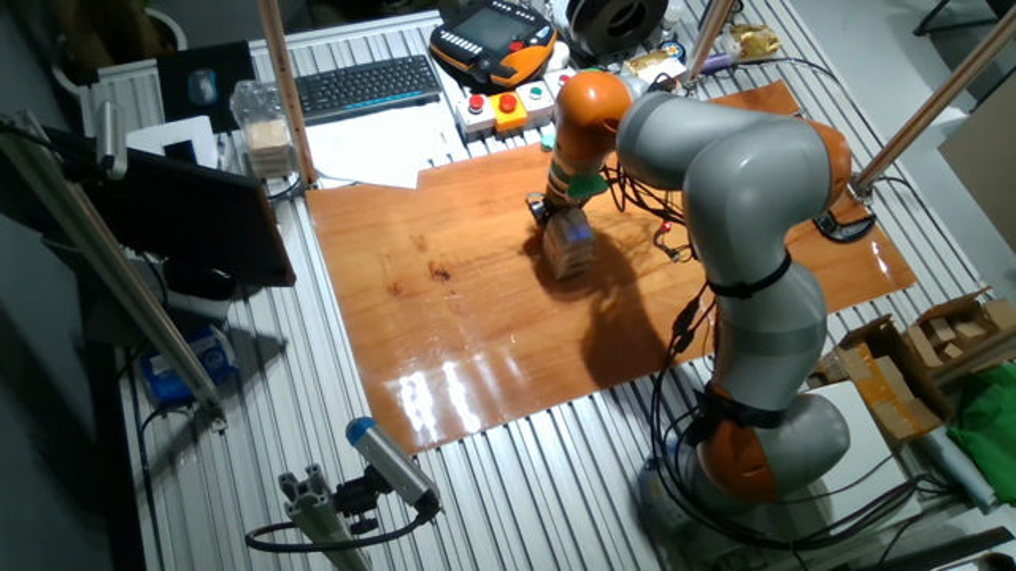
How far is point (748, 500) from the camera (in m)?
0.97
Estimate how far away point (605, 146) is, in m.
1.19
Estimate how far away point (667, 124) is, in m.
0.98
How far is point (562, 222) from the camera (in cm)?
153.0
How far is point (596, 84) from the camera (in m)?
1.14
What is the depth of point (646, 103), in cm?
102.2
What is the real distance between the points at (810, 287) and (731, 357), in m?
0.14
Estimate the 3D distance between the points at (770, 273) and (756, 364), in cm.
13.0
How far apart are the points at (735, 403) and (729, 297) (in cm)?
14.5
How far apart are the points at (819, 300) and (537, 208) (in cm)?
64.9
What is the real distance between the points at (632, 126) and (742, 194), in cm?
25.2
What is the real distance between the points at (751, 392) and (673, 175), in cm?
31.0
